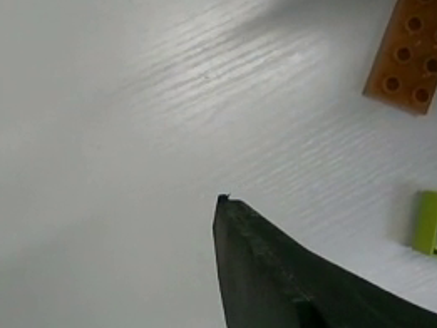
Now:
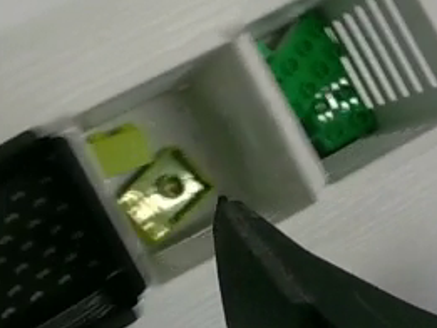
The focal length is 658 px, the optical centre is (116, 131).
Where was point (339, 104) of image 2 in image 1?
out of view
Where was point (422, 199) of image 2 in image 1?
out of view
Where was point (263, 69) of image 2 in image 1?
out of view
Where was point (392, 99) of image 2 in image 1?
out of view
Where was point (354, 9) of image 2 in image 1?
out of view
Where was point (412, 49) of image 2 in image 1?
out of view
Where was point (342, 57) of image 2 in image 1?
out of view
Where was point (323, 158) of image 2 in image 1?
out of view
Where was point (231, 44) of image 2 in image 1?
out of view
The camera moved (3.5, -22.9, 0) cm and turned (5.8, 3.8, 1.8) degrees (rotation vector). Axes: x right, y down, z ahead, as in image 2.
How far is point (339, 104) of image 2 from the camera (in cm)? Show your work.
Match in image 1: out of view, so can't triangulate
Depth ≈ 35.5 cm
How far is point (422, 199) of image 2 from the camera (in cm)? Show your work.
Match in image 1: out of view, so can't triangulate
Depth ≈ 37.7 cm
